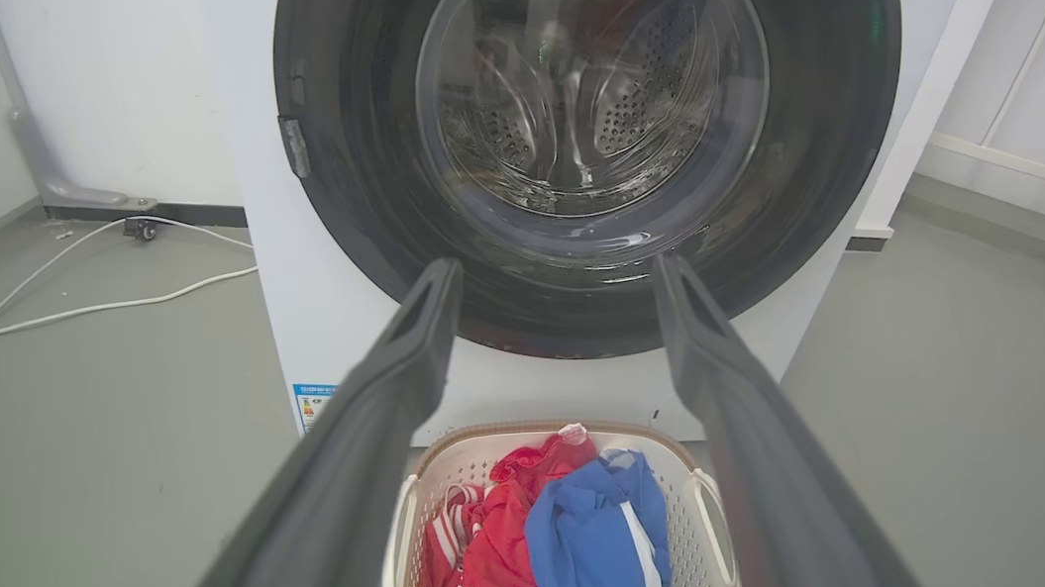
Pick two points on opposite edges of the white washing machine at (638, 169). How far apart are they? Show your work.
Physical span ≈ 56.0 cm
Edges: (238, 169), (871, 169)
Span in pixels = 871 - 238 = 633 px
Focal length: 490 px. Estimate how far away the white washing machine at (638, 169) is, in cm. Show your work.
Distance = focal length · physical span / span in pixels = 490 · 56.0 / 633 = 43.3 cm
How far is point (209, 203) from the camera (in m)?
1.045
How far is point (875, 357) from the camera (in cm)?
95.0
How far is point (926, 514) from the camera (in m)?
0.666
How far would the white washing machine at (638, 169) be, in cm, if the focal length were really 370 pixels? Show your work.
Distance = focal length · physical span / span in pixels = 370 · 56.0 / 633 = 32.7 cm
